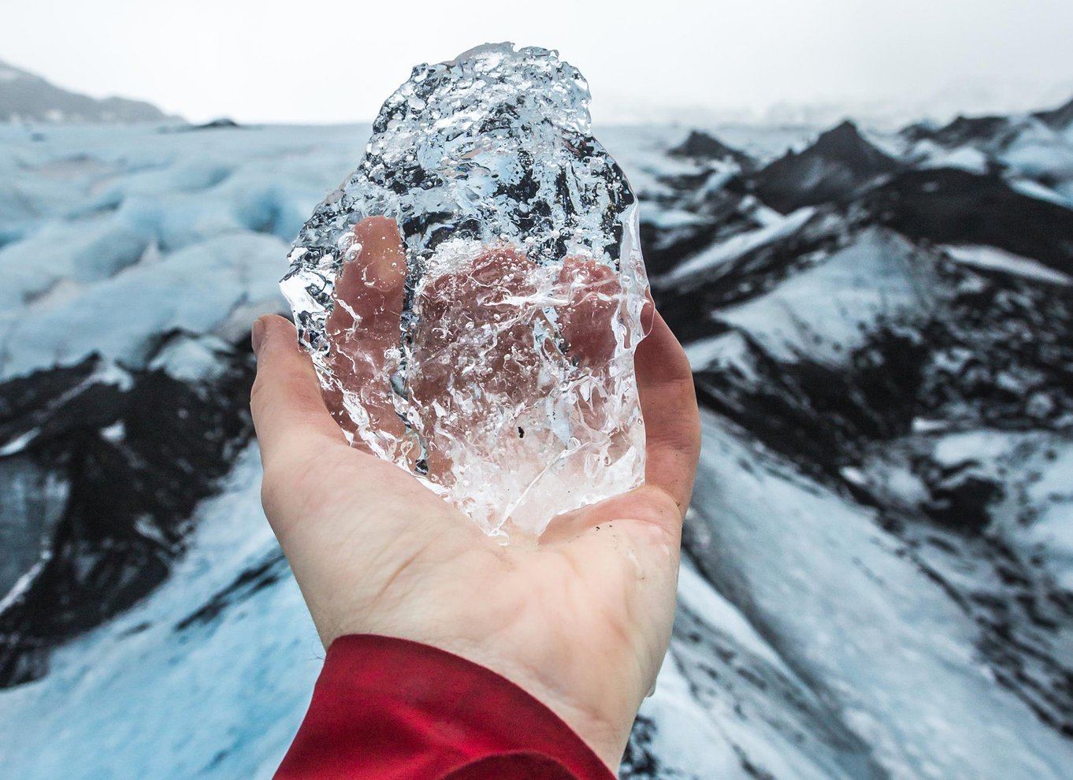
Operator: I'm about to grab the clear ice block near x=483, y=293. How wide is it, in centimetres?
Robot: I'd say 8.5 centimetres.
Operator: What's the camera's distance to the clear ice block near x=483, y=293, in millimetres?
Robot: It's 178 millimetres away.
